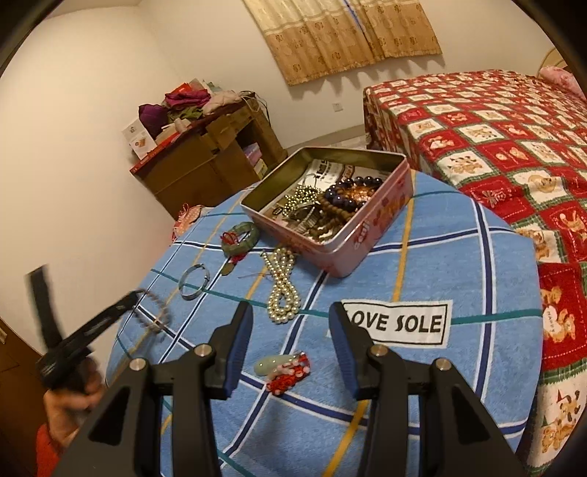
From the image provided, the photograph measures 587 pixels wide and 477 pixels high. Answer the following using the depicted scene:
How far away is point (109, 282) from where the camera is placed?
93.0 cm

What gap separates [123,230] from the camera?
1062 mm

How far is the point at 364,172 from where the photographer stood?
28.7 cm

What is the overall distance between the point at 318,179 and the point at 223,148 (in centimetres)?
94.3

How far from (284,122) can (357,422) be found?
229.6 centimetres

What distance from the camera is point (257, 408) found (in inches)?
6.02

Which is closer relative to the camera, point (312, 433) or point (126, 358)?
point (312, 433)

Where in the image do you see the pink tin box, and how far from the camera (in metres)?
(367, 235), 0.205 metres

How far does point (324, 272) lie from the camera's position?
229 millimetres

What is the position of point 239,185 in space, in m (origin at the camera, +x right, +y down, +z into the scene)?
(-0.281, -0.387, 1.291)

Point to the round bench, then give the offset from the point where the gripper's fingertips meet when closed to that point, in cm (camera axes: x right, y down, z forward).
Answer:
(459,264), offset (13.8, -2.5, 1.3)

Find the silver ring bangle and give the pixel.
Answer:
(194, 281)

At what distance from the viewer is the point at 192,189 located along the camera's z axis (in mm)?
1251

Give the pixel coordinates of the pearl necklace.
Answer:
[281,290]

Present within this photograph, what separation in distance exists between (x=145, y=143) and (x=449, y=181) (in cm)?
148.5

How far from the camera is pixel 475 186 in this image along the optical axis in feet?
0.69

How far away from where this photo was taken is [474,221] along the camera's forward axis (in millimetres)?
154

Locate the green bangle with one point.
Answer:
[240, 237]

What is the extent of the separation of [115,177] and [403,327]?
1525mm

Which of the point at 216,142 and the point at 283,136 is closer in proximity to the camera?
the point at 216,142

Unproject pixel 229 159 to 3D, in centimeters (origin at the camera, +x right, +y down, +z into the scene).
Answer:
(-33.4, -53.0, 120.3)

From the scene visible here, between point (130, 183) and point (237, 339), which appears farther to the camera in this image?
point (130, 183)
